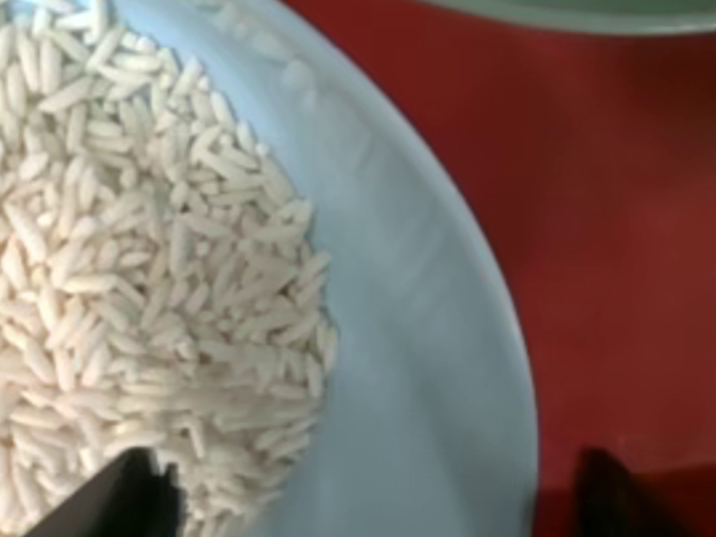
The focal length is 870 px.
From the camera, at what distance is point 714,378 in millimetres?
149

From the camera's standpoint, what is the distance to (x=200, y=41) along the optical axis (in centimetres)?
10.5

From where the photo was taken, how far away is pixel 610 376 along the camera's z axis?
144 millimetres

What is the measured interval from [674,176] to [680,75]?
0.052ft

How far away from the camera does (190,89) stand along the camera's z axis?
0.109m

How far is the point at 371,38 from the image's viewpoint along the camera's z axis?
11.1 centimetres

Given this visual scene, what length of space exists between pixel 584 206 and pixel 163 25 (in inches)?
2.59

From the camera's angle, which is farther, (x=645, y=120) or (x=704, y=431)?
(x=704, y=431)

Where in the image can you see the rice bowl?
(421,346)

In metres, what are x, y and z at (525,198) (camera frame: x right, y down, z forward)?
(0.025, -0.010, 0.126)

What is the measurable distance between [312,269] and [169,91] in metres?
0.031

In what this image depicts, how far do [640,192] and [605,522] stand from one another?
0.203 ft

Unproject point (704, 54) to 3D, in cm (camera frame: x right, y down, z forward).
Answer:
(5.0, -3.1, 12.1)

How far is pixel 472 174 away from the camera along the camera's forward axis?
12.3 centimetres

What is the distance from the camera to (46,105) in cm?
10.5

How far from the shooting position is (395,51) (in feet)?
0.368
